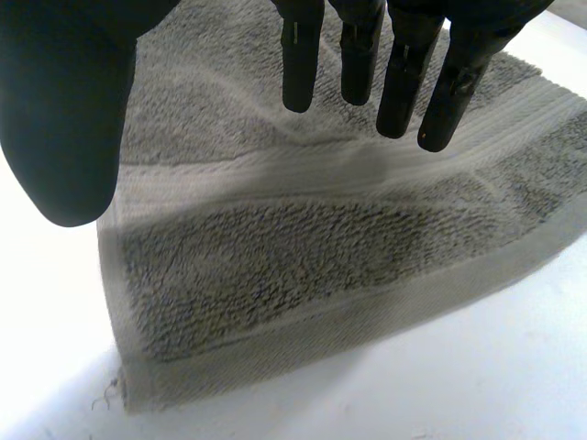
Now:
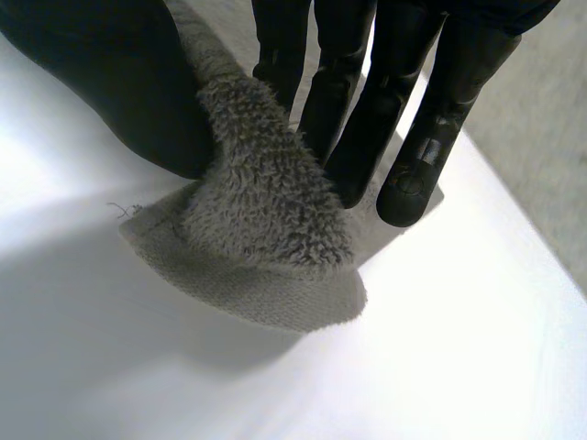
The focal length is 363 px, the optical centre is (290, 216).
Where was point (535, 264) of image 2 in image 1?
out of view
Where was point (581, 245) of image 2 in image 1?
out of view
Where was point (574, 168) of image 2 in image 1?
out of view
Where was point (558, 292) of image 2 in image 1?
out of view
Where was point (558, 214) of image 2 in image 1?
out of view
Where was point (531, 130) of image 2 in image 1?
out of view
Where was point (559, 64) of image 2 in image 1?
out of view
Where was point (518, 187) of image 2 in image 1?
out of view
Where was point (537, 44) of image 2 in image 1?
out of view
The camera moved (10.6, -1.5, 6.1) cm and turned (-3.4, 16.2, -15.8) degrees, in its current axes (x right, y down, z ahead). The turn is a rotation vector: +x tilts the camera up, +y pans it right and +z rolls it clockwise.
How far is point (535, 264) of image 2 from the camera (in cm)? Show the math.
Same point in image 1: out of view, so can't triangulate
Estimated depth ~ 49.9 cm
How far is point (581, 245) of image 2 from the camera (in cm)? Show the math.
Same point in image 1: out of view, so can't triangulate
Estimated depth ~ 55.0 cm
